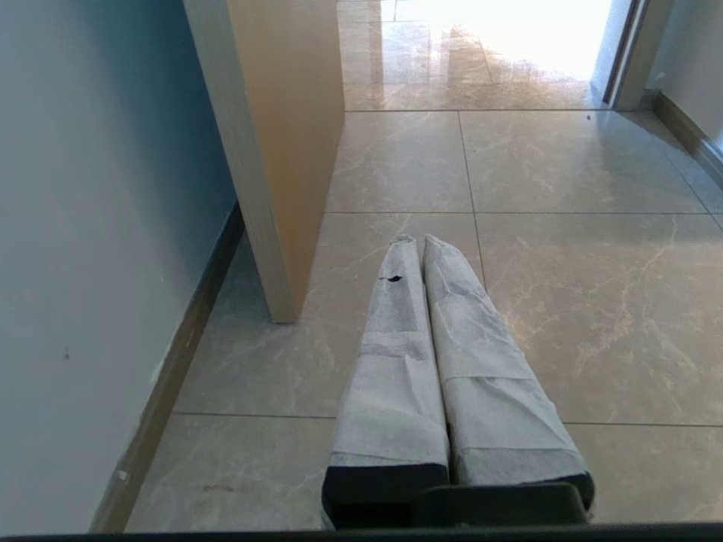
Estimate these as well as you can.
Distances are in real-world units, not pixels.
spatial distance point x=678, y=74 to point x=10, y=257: 1.8 meters
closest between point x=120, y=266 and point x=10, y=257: point x=10, y=257
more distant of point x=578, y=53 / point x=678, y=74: point x=578, y=53
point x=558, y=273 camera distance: 1.1 meters
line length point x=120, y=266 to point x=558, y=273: 0.9 meters
